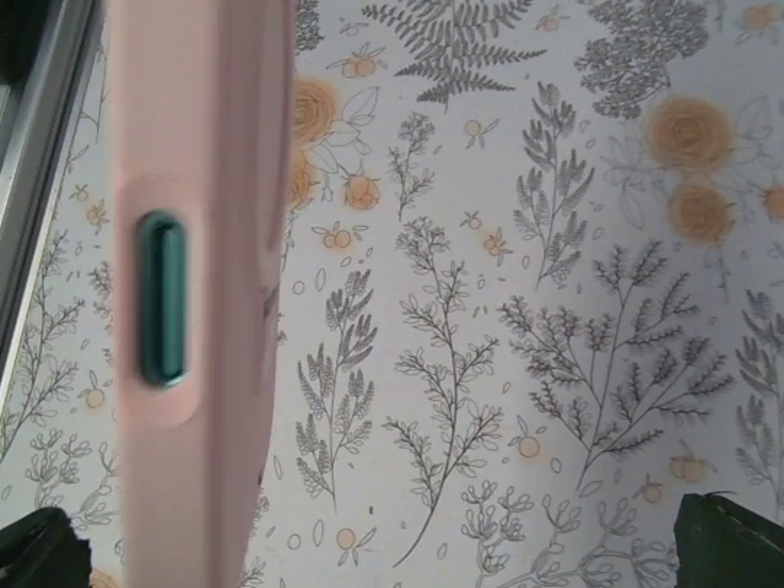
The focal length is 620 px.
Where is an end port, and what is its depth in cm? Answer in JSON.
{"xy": [161, 296], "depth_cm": 6.5}
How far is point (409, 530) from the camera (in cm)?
27.0
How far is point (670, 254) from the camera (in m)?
0.290
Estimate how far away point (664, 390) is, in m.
0.275
